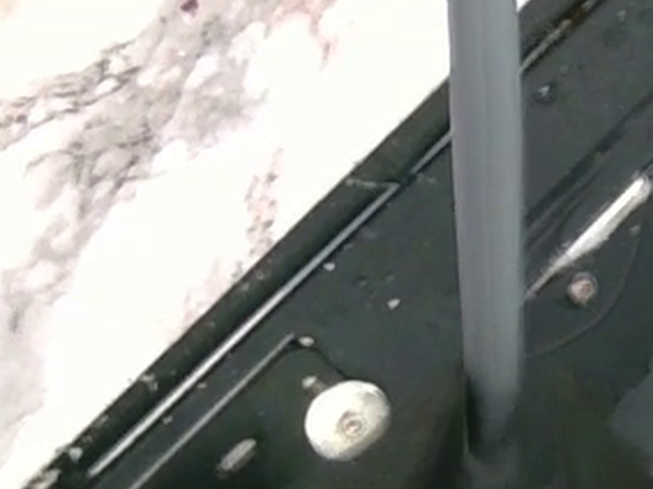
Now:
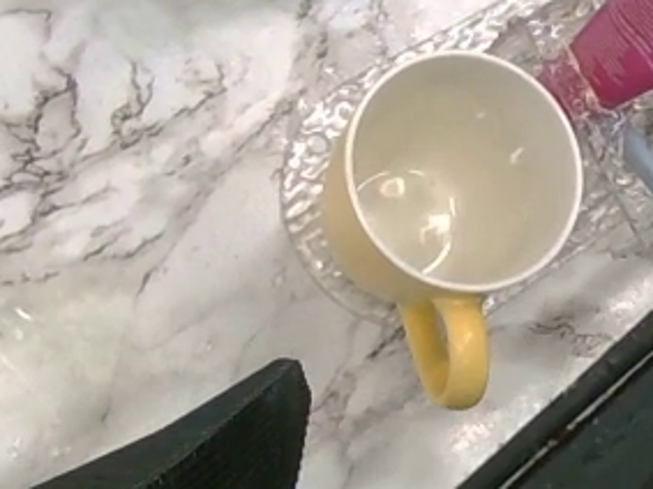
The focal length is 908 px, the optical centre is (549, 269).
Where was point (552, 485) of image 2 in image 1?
[569, 67]
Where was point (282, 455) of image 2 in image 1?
on the gripper
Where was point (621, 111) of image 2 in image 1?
out of view
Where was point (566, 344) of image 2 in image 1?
out of view
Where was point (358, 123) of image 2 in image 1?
out of view
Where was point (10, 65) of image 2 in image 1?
out of view
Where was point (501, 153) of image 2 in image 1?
out of view
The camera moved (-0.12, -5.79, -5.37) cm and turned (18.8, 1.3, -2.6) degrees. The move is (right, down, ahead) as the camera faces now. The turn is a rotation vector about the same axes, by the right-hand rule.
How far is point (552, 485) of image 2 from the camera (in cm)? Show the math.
Match in image 1: (569, 67)
Lens distortion: small
Corrected for the turn = (569, 67) rotated by (-18.8, -1.3, 2.6) degrees = (550, 369)
Disparity in y = 369 − 485 = -116 px
Pixels from centre = 369 − 269 = 100 px
Depth = (focal length × move down − pixels from centre × move ahead) / disparity = (908 × (-5.79) − 100 × (-5.37)) / (-116) = (-5257.32 − (-537)) / (-116) = -4720.32 / (-116) = 40.7 cm
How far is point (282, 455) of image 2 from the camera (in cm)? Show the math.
Match in image 1: it moves with the camera, so can't triangulate
Depth ≈ 13.6 cm
